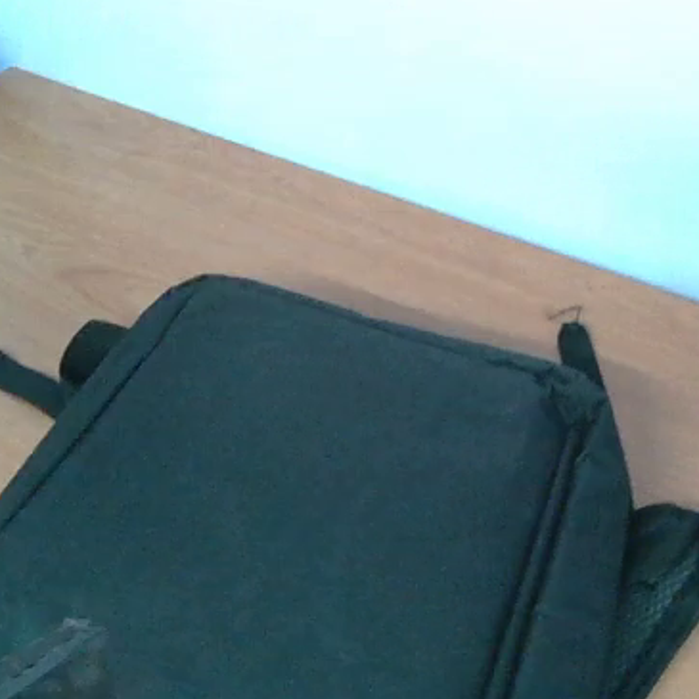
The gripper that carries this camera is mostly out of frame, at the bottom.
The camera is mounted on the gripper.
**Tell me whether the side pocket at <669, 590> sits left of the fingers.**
No.

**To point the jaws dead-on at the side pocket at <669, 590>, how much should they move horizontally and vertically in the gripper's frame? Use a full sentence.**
The gripper should go 11.6 cm to the right and 19.8 cm down.

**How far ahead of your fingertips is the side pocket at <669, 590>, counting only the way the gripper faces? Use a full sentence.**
Moving straight along its axis, the tool tip reaches the level of the side pocket at <669, 590> after 25.8 cm.

